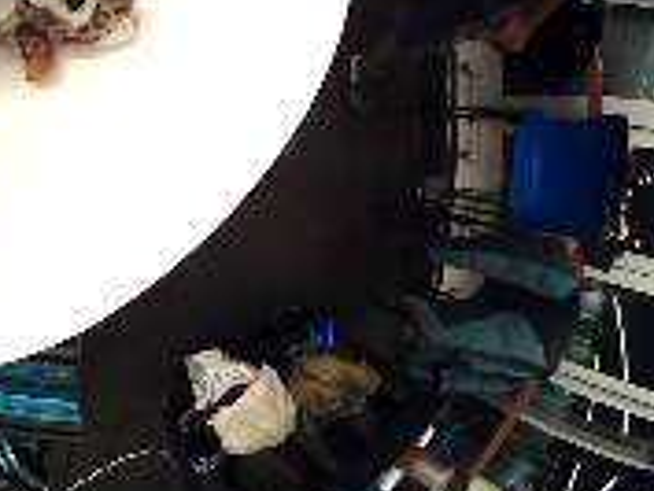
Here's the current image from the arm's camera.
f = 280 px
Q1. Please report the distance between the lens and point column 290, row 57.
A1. 268 millimetres or so.

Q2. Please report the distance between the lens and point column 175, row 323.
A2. 978 millimetres or so.

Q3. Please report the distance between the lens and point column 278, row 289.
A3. 1278 millimetres or so.

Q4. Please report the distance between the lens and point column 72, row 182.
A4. 168 millimetres or so.

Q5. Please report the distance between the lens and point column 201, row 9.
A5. 191 millimetres or so.

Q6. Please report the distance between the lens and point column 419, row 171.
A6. 1825 millimetres or so.

